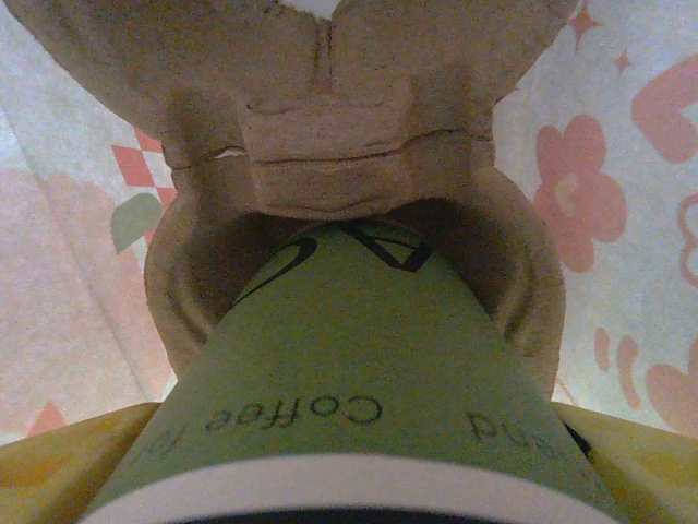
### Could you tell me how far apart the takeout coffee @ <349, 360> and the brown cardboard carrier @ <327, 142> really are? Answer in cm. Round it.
5 cm

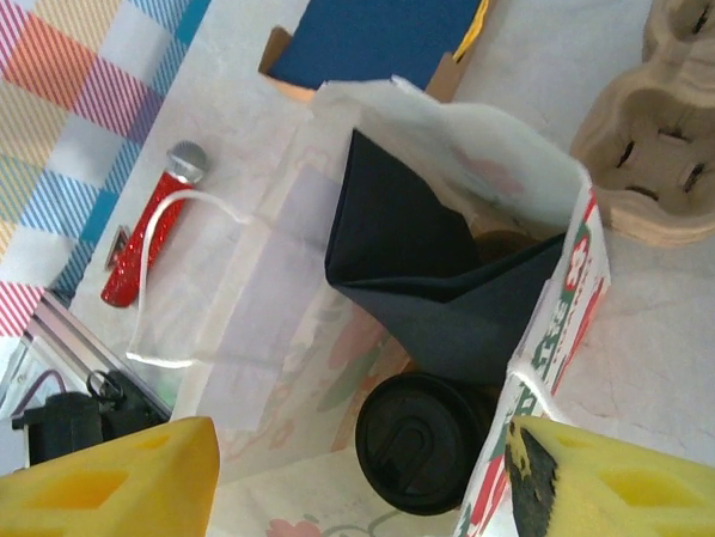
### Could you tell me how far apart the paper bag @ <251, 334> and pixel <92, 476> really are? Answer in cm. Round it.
15 cm

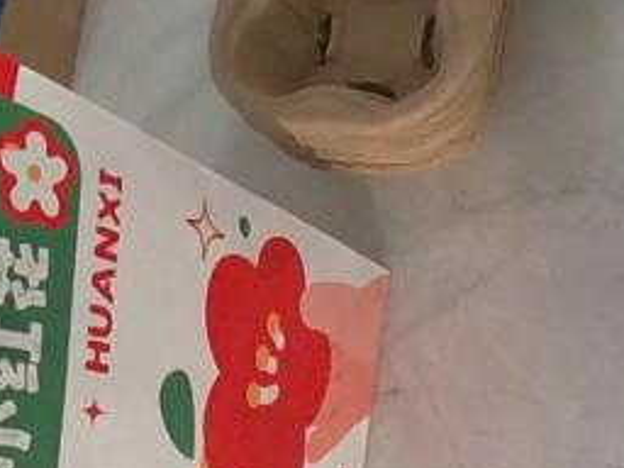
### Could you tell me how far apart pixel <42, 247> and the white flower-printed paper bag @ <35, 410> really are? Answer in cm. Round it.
4 cm

